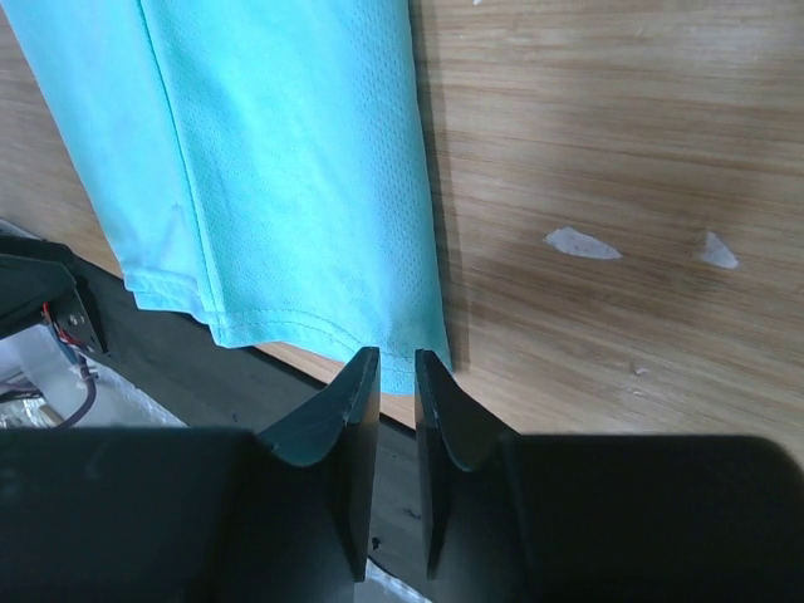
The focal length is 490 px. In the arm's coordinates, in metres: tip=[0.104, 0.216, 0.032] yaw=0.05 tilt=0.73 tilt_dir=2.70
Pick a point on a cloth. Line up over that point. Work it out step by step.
Cloth: pixel (241, 135)
Where the gripper would land: (422, 338)
Offset right in the picture ≈ -0.079 m
Offset up in the picture ≈ 0.052 m
Picture right, in the arm's axes = (cos(yaw), sin(yaw)) = (cos(0.05), sin(0.05)) = (0.999, 0.050)
Picture up, in the arm's axes = (-sin(yaw), cos(yaw)) = (-0.050, 0.999)
Move = offset right · picture right + offset up · picture up = -0.079 · (0.999, 0.050) + 0.052 · (-0.050, 0.999) = (-0.082, 0.048) m
Goal = tip + move = (0.104, 0.216) + (-0.082, 0.048) = (0.022, 0.264) m
Length of the move = √((-0.082)² + 0.048²) = 0.095 m
Already lined up (within 0.02 m)? 0.095 ≥ 0.02, so no
